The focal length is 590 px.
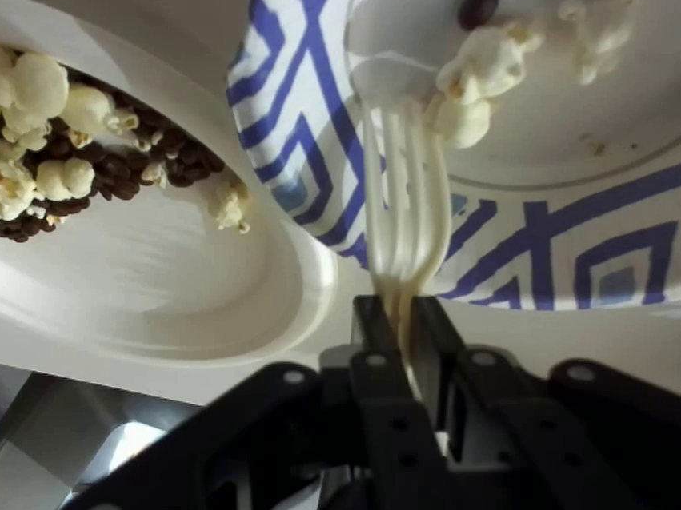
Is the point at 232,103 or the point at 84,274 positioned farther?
the point at 84,274

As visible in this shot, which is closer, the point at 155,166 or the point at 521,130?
the point at 521,130

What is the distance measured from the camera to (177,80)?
0.163 m

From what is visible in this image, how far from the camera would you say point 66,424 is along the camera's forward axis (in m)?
1.298

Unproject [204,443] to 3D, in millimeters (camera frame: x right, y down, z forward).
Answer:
(-23, 32, 97)

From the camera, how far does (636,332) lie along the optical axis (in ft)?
0.842

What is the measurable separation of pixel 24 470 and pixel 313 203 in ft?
4.221

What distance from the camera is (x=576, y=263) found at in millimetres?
180

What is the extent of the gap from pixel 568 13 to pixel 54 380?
1.329m

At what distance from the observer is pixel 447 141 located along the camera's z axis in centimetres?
17.8

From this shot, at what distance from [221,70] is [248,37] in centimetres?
5.1

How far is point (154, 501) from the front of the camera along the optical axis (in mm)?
84

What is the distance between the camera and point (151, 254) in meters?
0.268

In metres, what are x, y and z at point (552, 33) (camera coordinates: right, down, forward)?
(0.053, -0.056, 0.154)

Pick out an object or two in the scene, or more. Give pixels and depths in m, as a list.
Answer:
- patterned paper bowl (310, 135): 0.164 m
- pale plastic fork (406, 206): 0.172 m
- dark bean (478, 6): 0.151 m
- oval plate (121, 295): 0.305 m

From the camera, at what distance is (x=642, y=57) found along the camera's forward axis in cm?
15.5

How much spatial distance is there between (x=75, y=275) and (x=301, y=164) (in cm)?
18.4

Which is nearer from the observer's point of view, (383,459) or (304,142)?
(383,459)
